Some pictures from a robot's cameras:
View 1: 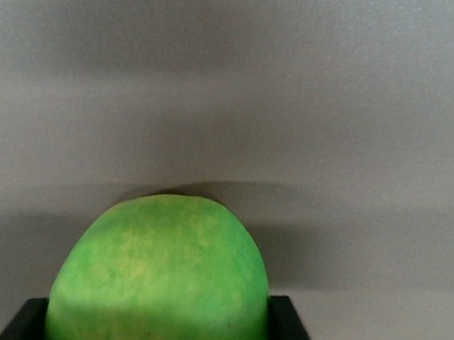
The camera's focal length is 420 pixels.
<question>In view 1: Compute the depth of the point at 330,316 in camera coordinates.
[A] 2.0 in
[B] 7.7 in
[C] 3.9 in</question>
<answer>B</answer>
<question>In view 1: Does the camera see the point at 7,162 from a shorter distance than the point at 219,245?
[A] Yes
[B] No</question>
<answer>B</answer>
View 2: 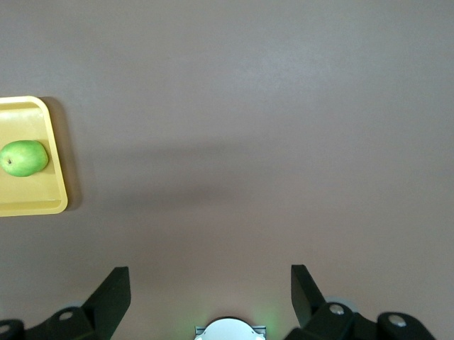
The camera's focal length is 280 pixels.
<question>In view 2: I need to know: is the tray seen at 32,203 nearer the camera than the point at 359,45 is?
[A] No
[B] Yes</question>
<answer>A</answer>
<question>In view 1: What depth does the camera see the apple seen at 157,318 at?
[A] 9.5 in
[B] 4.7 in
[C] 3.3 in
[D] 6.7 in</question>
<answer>B</answer>
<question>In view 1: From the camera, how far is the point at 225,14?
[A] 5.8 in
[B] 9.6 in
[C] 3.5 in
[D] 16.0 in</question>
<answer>A</answer>
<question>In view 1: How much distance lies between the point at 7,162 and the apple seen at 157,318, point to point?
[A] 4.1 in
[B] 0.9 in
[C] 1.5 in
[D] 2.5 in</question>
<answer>A</answer>
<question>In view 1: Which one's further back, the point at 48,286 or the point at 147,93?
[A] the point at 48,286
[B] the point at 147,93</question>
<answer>A</answer>
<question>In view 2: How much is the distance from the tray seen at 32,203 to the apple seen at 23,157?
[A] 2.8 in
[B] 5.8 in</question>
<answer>B</answer>
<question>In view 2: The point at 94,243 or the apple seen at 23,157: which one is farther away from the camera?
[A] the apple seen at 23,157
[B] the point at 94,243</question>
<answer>B</answer>
